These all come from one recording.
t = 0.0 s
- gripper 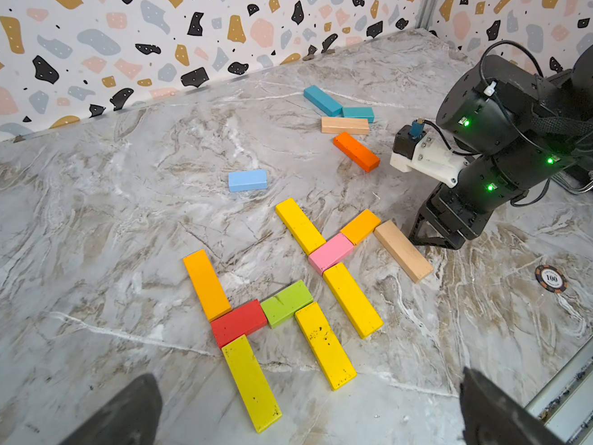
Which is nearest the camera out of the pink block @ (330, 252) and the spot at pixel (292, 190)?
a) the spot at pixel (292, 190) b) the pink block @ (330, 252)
b) the pink block @ (330, 252)

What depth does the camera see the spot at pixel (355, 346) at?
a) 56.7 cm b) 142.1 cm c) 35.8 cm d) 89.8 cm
c) 35.8 cm

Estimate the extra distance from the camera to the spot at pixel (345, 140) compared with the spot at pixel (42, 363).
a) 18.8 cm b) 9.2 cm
a) 18.8 cm

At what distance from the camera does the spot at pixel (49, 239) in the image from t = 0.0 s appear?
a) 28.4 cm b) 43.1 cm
b) 43.1 cm

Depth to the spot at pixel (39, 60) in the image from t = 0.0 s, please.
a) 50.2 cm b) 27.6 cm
a) 50.2 cm

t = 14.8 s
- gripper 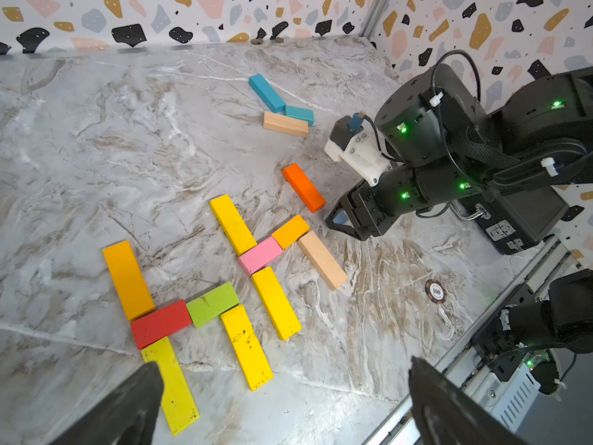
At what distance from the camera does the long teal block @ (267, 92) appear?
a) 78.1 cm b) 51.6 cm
b) 51.6 cm

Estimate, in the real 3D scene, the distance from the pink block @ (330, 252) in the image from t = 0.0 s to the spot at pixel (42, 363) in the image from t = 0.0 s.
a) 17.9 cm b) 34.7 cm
b) 34.7 cm

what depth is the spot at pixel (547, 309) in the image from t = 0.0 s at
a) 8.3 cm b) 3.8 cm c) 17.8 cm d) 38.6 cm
d) 38.6 cm

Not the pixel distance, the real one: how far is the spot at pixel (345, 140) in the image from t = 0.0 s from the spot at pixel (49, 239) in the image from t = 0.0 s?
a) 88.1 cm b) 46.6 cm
b) 46.6 cm

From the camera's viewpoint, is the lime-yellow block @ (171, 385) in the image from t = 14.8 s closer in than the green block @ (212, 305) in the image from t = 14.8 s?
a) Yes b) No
a) Yes

